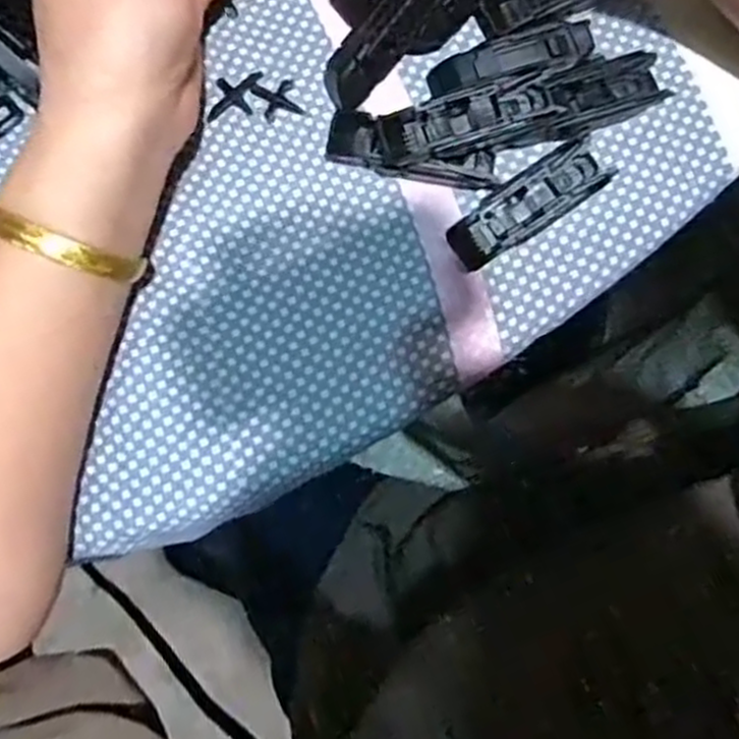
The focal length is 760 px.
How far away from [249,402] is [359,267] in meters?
0.065

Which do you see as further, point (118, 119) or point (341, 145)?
point (341, 145)

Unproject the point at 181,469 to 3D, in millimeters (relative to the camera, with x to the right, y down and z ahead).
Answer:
(-69, 34, 297)

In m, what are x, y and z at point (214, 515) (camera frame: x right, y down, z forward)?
(-0.057, 0.051, 0.300)

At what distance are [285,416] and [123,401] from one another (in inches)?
2.41

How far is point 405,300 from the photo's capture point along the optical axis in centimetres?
29.0

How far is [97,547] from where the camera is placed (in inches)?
11.93

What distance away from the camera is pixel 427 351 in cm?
29.0

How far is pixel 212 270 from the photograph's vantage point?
0.964ft

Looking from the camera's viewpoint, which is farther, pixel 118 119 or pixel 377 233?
pixel 377 233

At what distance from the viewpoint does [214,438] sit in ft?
0.971

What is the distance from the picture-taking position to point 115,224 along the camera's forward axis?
0.783 feet

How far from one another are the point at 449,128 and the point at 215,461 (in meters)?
0.151

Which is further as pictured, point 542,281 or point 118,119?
point 542,281

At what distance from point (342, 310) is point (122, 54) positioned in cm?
12.2

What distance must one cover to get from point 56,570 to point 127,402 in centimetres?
6.0

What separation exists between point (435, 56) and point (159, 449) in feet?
0.608

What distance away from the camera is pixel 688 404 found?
0.508 meters

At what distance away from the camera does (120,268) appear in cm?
25.0

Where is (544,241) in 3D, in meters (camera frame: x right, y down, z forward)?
(0.067, -0.050, 0.284)

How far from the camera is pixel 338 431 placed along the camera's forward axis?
0.962ft

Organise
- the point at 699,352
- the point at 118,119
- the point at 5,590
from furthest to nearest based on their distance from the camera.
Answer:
the point at 699,352
the point at 5,590
the point at 118,119

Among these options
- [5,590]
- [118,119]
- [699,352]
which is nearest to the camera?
[118,119]
